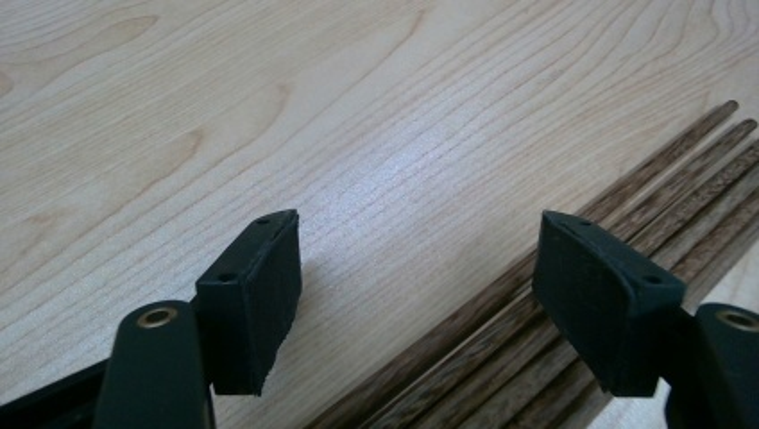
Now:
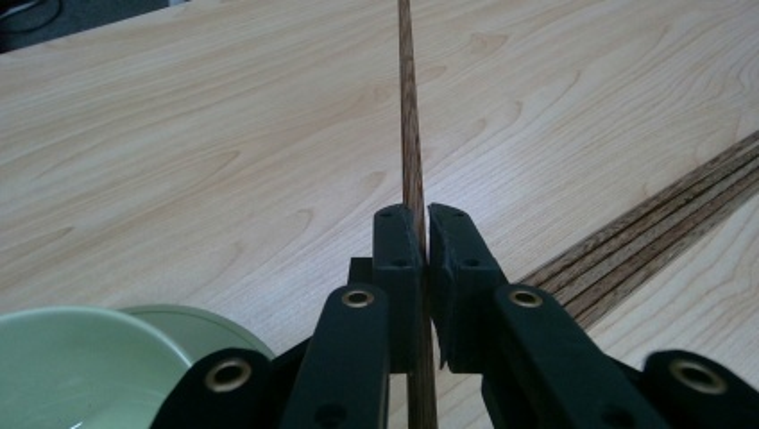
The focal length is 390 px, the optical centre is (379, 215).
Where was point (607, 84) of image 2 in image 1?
[472, 37]
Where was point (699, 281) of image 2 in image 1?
out of view
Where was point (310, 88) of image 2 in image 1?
out of view
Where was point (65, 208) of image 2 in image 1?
out of view
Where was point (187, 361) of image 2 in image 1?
out of view
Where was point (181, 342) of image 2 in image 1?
out of view
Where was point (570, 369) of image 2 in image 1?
on the gripper
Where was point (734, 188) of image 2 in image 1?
[690, 262]
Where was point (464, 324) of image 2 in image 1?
on the gripper
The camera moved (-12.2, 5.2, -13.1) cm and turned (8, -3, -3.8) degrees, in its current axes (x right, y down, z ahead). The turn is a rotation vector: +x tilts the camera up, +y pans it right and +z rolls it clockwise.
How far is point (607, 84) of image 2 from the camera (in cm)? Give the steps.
In image 1: (472, 37)
Lens distortion: small
Corrected for the turn = (472, 37) rotated by (-8, 3, 3.8) degrees = (498, 104)
Parallax in x = 498 − 607 = -109 px
Pixels from centre = 498 − 379 = 119 px
Depth = (focal length × move right − pixels from centre × move ahead) / parallax = (390 × (-12.2) − 119 × (-13.1)) / (-109) = (-4758 − (-1558.9)) / (-109) = -3199.1 / (-109) = 29.3 cm
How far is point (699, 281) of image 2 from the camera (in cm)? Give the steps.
In image 1: out of view, so can't triangulate
Estimated depth ≈ 20.8 cm
